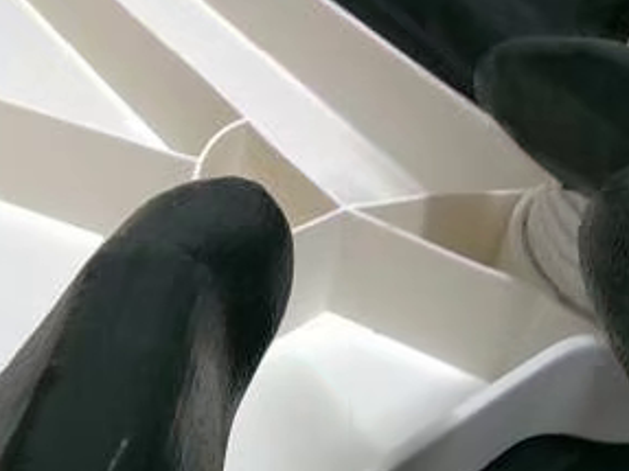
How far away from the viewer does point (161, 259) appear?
2.97 inches

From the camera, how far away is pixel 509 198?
18.6 cm

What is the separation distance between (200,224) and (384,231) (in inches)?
3.86

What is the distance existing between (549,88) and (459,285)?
4.6cm

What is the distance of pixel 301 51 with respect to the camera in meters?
0.241

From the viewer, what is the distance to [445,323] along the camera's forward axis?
0.178 meters

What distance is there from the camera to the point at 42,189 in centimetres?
18.9

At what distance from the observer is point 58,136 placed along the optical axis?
0.596 ft

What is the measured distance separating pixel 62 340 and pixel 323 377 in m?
0.109

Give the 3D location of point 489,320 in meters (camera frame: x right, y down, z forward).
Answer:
(0.034, 0.016, 0.175)

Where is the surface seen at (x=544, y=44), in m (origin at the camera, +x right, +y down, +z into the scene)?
(0.040, -0.033, 0.150)

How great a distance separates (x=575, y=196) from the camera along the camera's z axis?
0.156 meters

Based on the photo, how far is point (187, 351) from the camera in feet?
0.228

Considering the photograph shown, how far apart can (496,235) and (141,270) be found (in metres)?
0.127

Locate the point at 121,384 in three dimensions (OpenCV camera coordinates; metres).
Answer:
(-0.013, 0.010, 0.064)

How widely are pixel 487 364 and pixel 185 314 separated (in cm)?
11.6

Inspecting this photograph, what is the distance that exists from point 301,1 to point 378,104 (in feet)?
0.130

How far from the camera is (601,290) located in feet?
0.322
